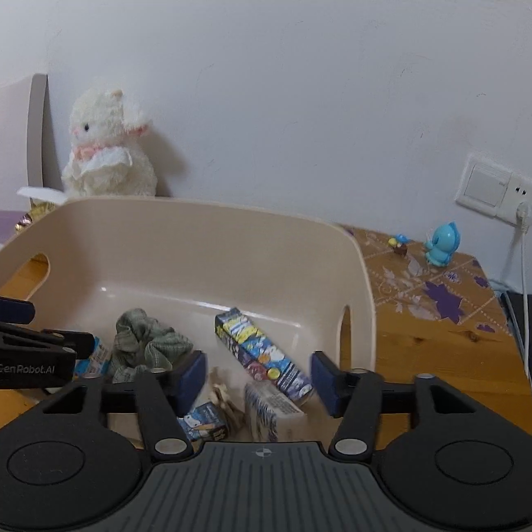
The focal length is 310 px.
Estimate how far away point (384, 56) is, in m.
0.315
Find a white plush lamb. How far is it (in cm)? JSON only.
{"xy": [109, 163], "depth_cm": 37.9}
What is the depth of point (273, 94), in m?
0.392
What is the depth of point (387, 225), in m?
0.483
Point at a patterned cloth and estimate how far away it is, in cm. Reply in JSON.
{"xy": [145, 344], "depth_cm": 25.2}
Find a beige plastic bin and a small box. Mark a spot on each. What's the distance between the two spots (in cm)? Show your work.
Beige plastic bin: pixel (183, 261), depth ≈ 30.3 cm
Small box: pixel (265, 362), depth ≈ 25.2 cm
Difference in the image plane ≈ 12.1 cm
Depth difference = 30.3 - 25.2 = 5.1 cm
Total distance = √(difference in the image plane² + depth difference²) = √(12.1² + 5.1²) = 13.1 cm
